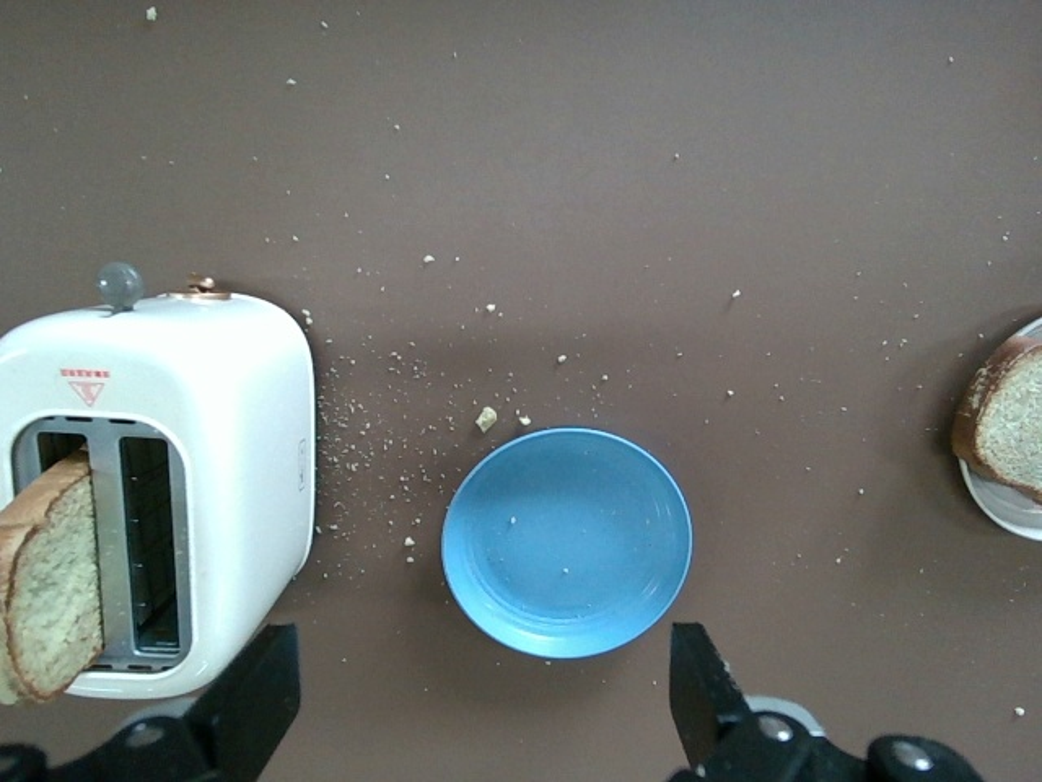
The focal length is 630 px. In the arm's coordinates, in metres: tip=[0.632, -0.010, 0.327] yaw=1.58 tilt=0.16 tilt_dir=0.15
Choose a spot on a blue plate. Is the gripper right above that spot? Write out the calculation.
Blue plate: pixel (570, 541)
Spot straight below the gripper: (502, 372)
Error right in the image: about 0.051 m
Error up in the image: about -0.140 m
Image right, in the arm's axes = (cos(yaw), sin(yaw)) = (cos(1.58), sin(1.58)) = (-0.009, 1.000)
Image up, in the arm's axes = (-sin(yaw), cos(yaw)) = (-1.000, -0.009)
Move = error right * image right + error up * image up = 0.051 * (-0.009, 1.000) + (-0.140) * (-1.000, -0.009) = (0.140, 0.052) m
New position = tip + move = (0.632, -0.010) + (0.140, 0.052) = (0.772, 0.042) m
Distance to move = sqrt(0.140^2 + 0.052^2) = 0.149 m
Lined up (within 0.02 m)? 0.149 >= 0.02, so no
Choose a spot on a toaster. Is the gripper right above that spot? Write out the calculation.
Toaster: pixel (183, 390)
Spot straight below the gripper: (502, 372)
Error right in the image: about -0.160 m
Error up in the image: about 0.029 m (measured in the arm's xy plane; from this camera angle, the point appears below the landing spot)
Image right, in the arm's axes = (cos(yaw), sin(yaw)) = (cos(1.58), sin(1.58)) = (-0.009, 1.000)
Image up, in the arm's axes = (-sin(yaw), cos(yaw)) = (-1.000, -0.009)
Move = error right * image right + error up * image up = -0.160 * (-0.009, 1.000) + 0.029 * (-1.000, -0.009) = (-0.028, -0.160) m
New position = tip + move = (0.632, -0.010) + (-0.028, -0.160) = (0.604, -0.170) m
Distance to move = sqrt((-0.028)^2 + (-0.160)^2) = 0.162 m
Lined up (within 0.02 m)? 0.162 >= 0.02, so no
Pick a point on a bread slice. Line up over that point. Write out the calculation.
Bread slice: pixel (49, 541)
Spot straight below the gripper: (502, 372)
Error right in the image: about -0.218 m
Error up in the image: about -0.036 m
Image right, in the arm's axes = (cos(yaw), sin(yaw)) = (cos(1.58), sin(1.58)) = (-0.009, 1.000)
Image up, in the arm's axes = (-sin(yaw), cos(yaw)) = (-1.000, -0.009)
Move = error right * image right + error up * image up = -0.218 * (-0.009, 1.000) + (-0.036) * (-1.000, -0.009) = (0.038, -0.218) m
New position = tip + move = (0.632, -0.010) + (0.038, -0.218) = (0.670, -0.228) m
Distance to move = sqrt(0.038^2 + (-0.218)^2) = 0.221 m
Lined up to begin with (within 0.02 m)? 0.221 >= 0.02, so no
